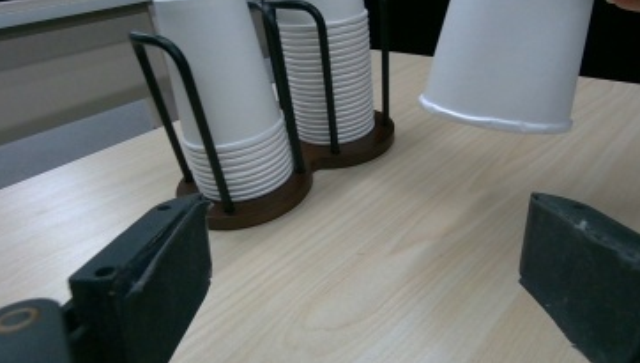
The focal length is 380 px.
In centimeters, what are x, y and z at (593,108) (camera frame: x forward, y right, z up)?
(35.7, 26.4, 7.0)

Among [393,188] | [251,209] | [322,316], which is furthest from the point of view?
[393,188]

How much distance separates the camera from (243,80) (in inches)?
9.51

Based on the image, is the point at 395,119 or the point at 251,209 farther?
the point at 395,119

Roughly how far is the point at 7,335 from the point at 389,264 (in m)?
0.188

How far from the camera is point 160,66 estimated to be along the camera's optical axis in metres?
1.443

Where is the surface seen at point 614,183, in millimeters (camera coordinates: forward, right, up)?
(258, 206, -1)

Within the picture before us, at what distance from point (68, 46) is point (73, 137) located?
664 mm

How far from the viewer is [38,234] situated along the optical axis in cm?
29.2

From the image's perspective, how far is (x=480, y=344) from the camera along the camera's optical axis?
0.172m

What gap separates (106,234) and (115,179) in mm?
87

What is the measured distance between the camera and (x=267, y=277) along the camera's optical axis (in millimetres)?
225

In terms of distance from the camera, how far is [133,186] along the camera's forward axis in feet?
1.105

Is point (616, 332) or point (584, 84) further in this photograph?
point (584, 84)

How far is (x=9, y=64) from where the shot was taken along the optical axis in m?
1.148

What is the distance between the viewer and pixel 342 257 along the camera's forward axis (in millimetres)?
231

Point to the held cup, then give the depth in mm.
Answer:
(510, 43), 159 mm

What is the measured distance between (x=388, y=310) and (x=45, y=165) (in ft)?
6.491
